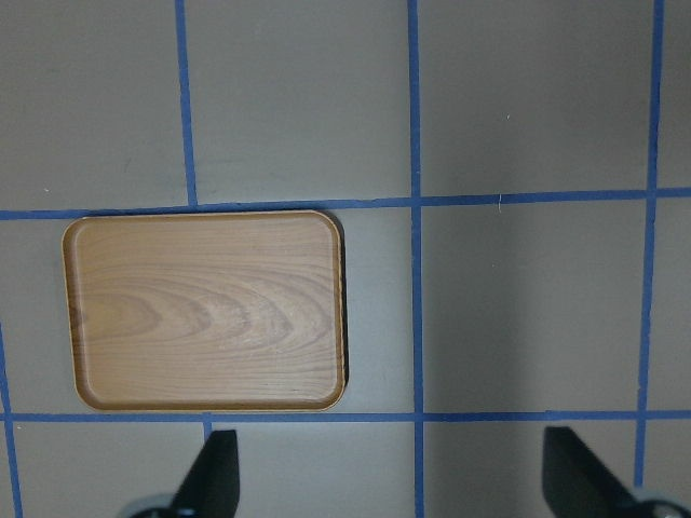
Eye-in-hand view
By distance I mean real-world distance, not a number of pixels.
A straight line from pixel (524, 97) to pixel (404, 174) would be 143 millimetres long.
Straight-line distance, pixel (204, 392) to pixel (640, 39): 592 millimetres.
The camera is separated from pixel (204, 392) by 568 millimetres.
